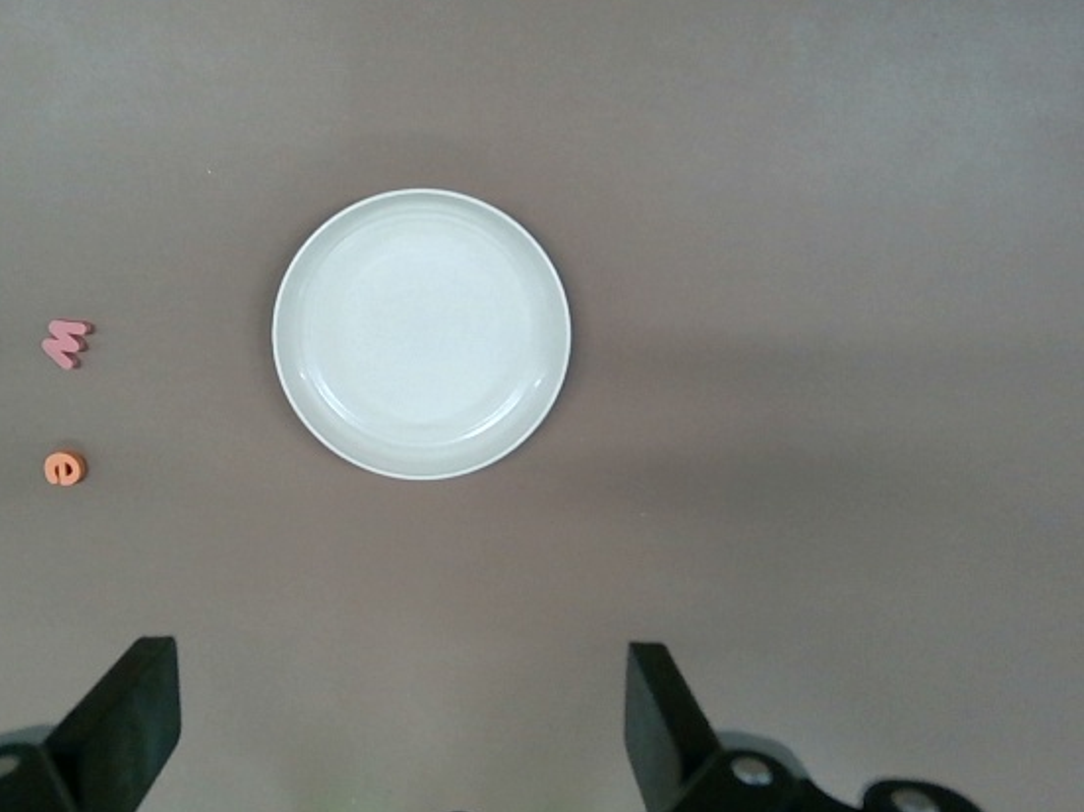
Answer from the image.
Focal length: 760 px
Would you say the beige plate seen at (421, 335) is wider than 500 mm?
No
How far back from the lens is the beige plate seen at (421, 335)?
The depth is 0.529 m.
